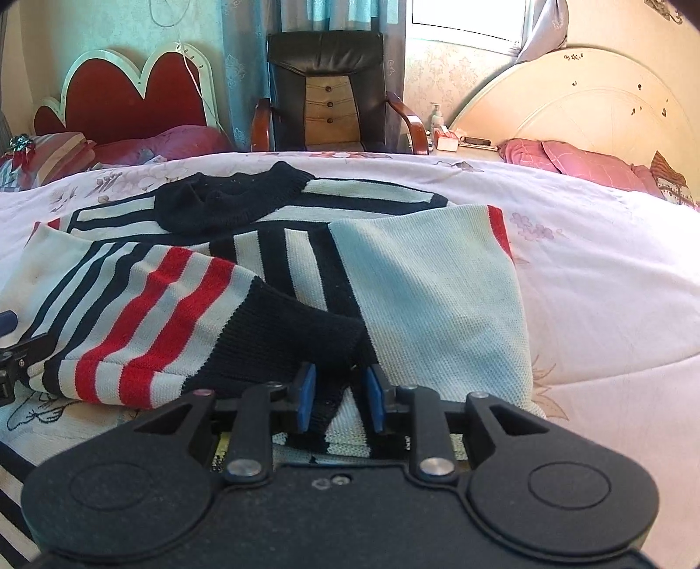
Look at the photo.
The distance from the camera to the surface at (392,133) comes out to 123 centimetres.
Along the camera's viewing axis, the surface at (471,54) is 109 centimetres out.
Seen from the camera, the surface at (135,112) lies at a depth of 123 centimetres.
